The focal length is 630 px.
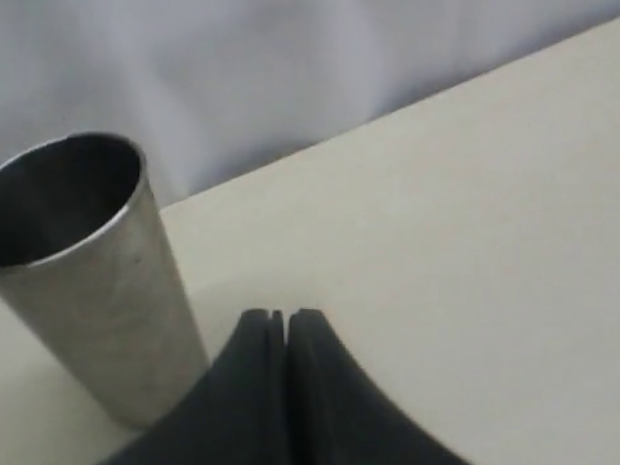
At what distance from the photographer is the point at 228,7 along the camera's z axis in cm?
43.2

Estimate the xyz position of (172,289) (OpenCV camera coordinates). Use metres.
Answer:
(-0.065, 0.027, 0.300)

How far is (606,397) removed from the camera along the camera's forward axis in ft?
1.013

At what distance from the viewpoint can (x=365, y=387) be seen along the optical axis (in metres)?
0.090

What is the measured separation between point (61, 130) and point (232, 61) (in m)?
0.131

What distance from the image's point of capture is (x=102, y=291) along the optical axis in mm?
258

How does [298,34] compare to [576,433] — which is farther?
[298,34]

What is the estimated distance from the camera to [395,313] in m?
0.371

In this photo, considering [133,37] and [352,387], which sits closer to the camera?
[352,387]

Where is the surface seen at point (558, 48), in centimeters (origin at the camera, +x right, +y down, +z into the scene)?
(20.0, -14.9, 51.8)

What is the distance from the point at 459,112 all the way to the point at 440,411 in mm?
253

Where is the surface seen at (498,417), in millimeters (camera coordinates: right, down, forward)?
(90, 89, 313)

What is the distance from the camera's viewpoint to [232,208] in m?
0.473

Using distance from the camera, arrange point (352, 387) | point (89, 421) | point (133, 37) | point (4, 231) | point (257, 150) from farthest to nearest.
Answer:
point (257, 150)
point (133, 37)
point (89, 421)
point (4, 231)
point (352, 387)

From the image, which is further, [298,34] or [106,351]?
[298,34]

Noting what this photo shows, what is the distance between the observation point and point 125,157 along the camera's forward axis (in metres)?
0.277

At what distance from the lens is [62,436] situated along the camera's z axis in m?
0.364

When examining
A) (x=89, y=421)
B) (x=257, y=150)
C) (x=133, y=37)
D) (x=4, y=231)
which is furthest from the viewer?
(x=257, y=150)

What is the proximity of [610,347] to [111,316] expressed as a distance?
0.794 ft

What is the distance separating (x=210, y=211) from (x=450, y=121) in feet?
0.639

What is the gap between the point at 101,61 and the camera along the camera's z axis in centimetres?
42.3

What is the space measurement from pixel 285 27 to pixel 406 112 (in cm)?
12.0

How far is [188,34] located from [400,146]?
0.570 ft
